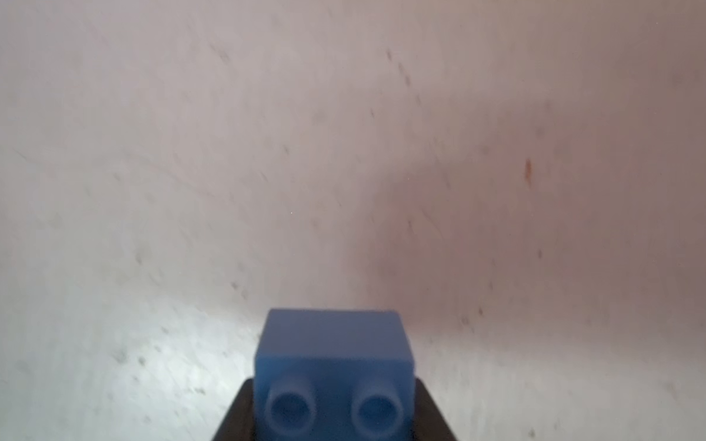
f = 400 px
1. Less than 7 cm from the camera: is that where the blue brick at pixel <332, 338> is?
No
2. Less than 30 cm from the camera: is that where the spot at <169, 140> is?
Yes
3. Less than 7 cm from the camera: is that where the spot at <92, 113> is?
No
4. Less than 30 cm from the camera: is that where the spot at <660, 382> is?
Yes
5. Less than 10 cm from the camera: is that where the spot at <531, 389> is?
No
6. Less than 40 cm from the camera: is that where the spot at <315, 138> is?
Yes
7. Compute the norm of the vector from the blue brick at pixel <332, 338> to the spot at <559, 6>. [centimetres] Leave out the unit.
13.6
8. How far from the spot at <531, 389> is the spot at <169, 140>? [centimetres] Leave out the unit.
15.9
